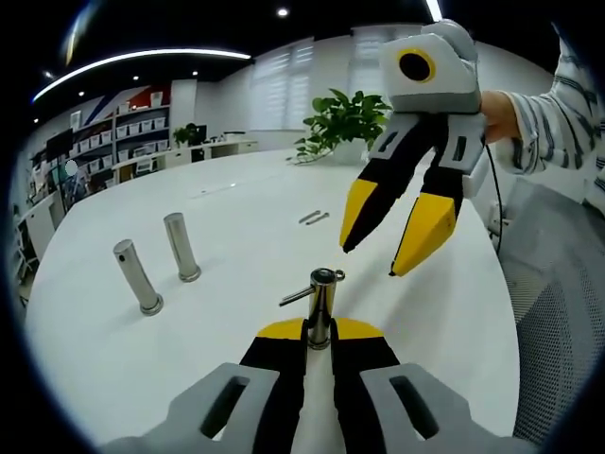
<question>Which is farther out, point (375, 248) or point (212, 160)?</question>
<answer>Point (212, 160) sits farther back.</answer>
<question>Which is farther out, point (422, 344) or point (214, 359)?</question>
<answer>Point (422, 344) sits farther back.</answer>
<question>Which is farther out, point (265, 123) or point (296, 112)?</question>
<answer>Point (265, 123) sits farther back.</answer>
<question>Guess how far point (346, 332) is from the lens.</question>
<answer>I'd estimate 8.8 cm.</answer>
